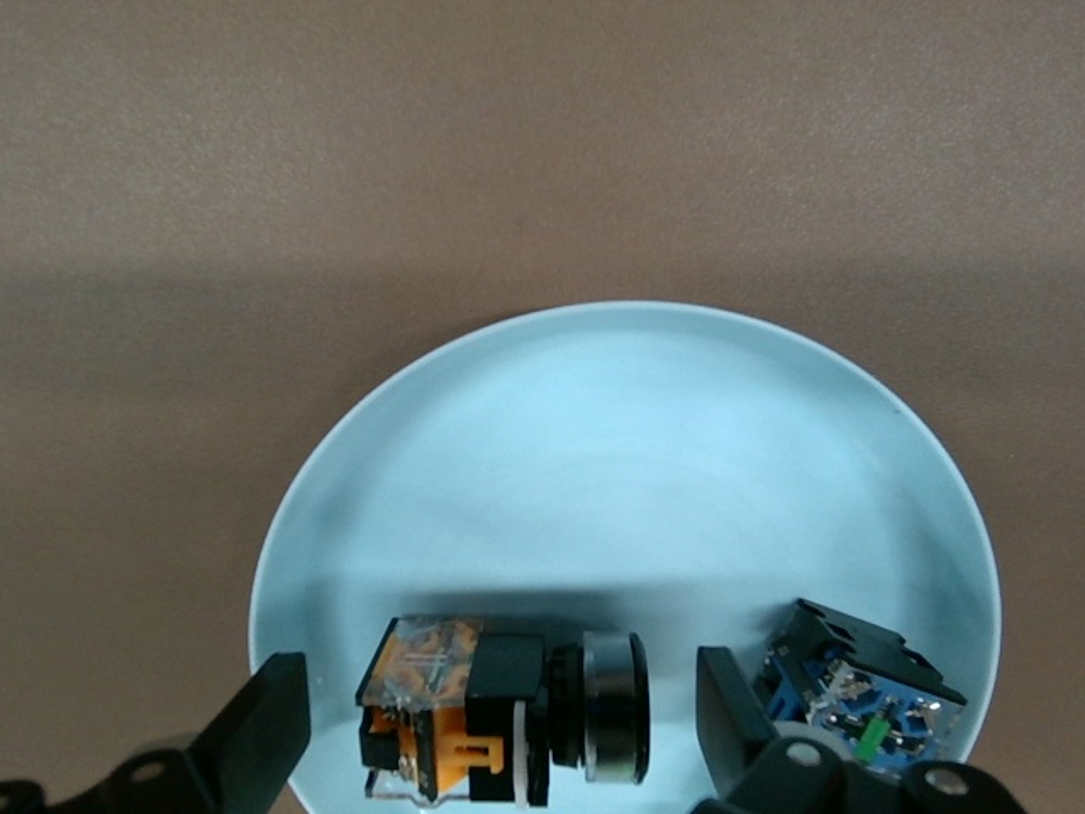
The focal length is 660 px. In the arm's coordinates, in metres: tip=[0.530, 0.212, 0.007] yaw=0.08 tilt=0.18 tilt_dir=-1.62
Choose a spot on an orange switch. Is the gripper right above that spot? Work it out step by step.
Orange switch: at (502, 709)
Going straight down, the gripper lands at: (506, 662)
Offset right in the picture ≈ 0.000 m
Offset up in the picture ≈ 0.002 m
Picture right, in the arm's axes = (cos(yaw), sin(yaw)) = (cos(0.08), sin(0.08)) = (0.997, 0.080)
Picture up, in the arm's axes = (-sin(yaw), cos(yaw)) = (-0.080, 0.997)
Move = offset right * picture right + offset up * picture up = 0.000 * (0.997, 0.080) + 0.002 * (-0.080, 0.997) = (0.000, 0.002) m
Target = tip + move = (0.530, 0.212) + (0.000, 0.002) = (0.530, 0.214) m
Length of the move = sqrt(0.000^2 + 0.002^2) = 0.002 m
Lined up (within 0.02 m)? 0.002 < 0.02, so yes
